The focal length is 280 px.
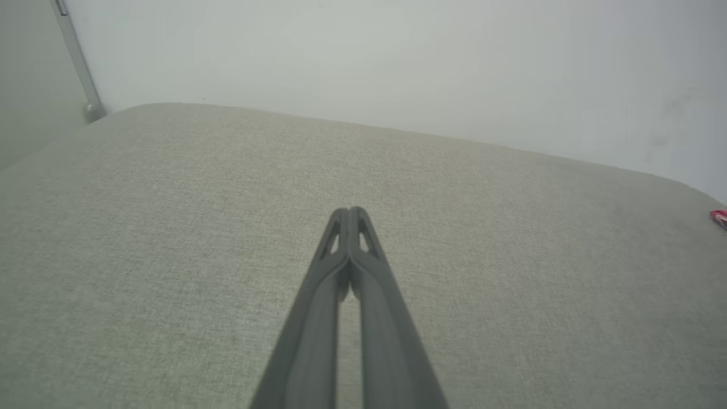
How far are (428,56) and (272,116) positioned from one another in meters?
0.35

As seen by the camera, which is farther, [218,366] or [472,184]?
[472,184]

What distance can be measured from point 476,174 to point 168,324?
0.36 m

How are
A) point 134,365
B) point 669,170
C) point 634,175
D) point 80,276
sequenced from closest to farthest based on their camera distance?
point 134,365
point 80,276
point 634,175
point 669,170

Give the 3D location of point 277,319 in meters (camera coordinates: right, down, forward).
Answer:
(-0.059, 0.084, 0.186)

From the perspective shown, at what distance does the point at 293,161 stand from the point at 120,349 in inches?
8.95

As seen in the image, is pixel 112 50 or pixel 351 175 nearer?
pixel 351 175

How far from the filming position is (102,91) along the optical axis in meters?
0.65

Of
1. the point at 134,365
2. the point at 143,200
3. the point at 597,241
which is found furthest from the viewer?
the point at 597,241

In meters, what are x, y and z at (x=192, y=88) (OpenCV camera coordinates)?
(-0.404, -0.251, 0.639)

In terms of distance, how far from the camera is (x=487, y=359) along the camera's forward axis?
18.8 centimetres

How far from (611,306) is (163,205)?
1.329 feet

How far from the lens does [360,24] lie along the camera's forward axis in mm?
549

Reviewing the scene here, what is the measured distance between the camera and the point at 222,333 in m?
0.17

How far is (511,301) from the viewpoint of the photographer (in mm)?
222

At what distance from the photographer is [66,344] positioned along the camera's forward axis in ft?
0.50

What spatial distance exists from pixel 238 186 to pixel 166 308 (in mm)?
130

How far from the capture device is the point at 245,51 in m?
0.59

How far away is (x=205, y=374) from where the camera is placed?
0.16 metres

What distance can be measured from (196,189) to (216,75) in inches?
18.62

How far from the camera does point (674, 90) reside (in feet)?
1.93

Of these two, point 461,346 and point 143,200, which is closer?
point 461,346

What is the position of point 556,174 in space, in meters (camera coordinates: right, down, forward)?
(0.288, -0.032, 0.414)
